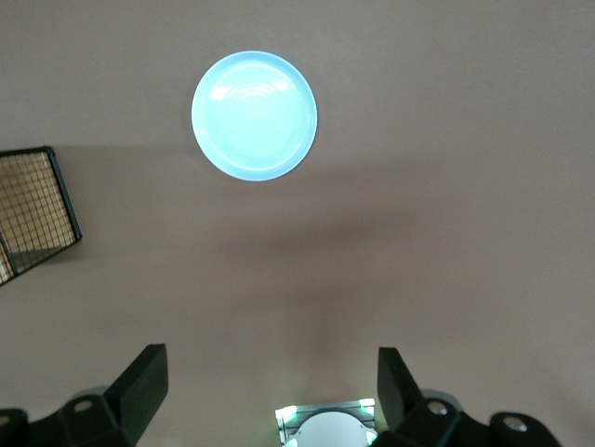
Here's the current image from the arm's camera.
the light-blue plate z distance from camera (millimetres)	547
the light-blue plate width, estimated (millimetres)	187
